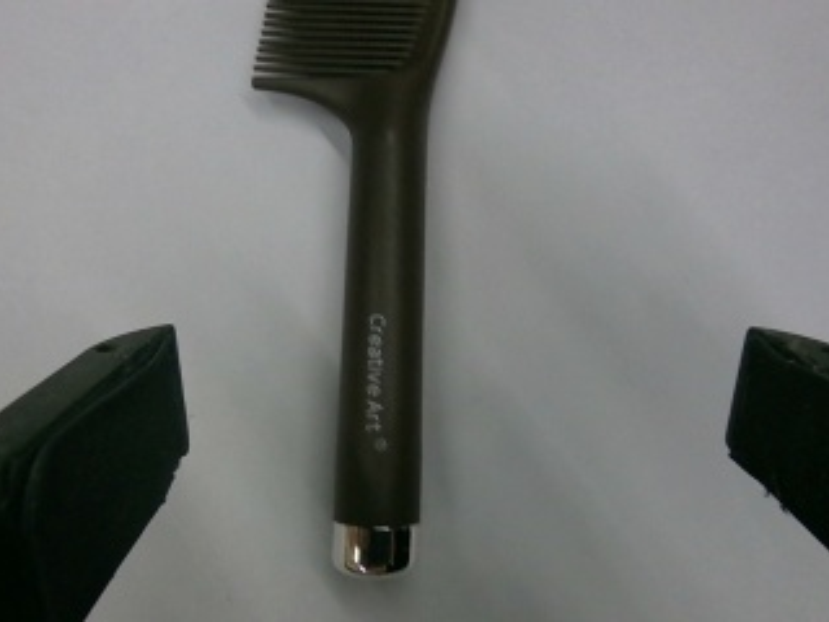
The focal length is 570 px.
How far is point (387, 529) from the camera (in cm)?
11.8
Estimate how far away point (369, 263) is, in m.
0.129
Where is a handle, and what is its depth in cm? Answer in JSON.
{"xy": [376, 498], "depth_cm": 11.9}
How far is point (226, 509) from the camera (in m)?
0.131
